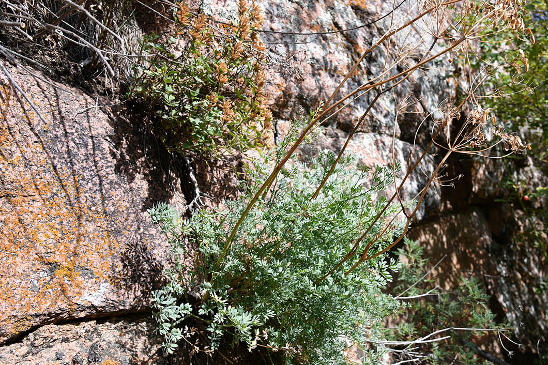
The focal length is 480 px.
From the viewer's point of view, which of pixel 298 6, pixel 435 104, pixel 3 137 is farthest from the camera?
pixel 435 104

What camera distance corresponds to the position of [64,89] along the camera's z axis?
205cm

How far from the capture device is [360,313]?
209 cm

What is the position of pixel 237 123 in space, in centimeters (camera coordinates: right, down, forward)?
(-16, -27, 218)

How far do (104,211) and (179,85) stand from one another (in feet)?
2.06

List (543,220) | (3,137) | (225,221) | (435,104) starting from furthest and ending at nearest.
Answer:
(543,220), (435,104), (225,221), (3,137)

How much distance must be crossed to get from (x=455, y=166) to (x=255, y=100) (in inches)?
90.5

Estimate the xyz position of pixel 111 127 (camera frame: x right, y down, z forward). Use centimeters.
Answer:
(-70, -24, 211)

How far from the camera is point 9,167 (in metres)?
1.74

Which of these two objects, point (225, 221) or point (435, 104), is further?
point (435, 104)

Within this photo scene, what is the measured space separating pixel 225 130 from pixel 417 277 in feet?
5.72

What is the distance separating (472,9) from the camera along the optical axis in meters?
1.42

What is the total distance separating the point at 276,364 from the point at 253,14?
163 cm

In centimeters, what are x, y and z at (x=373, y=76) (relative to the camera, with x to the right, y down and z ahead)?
(68, -72, 319)

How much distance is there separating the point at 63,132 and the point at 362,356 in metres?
1.88

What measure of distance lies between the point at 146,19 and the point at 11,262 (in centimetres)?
139

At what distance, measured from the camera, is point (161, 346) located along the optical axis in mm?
1910

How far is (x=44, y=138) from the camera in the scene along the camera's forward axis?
1865 mm

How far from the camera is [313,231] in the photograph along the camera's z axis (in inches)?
77.0

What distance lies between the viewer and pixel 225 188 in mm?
2395

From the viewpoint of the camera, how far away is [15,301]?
1.65m

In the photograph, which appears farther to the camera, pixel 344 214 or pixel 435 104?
pixel 435 104

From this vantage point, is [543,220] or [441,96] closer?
[441,96]
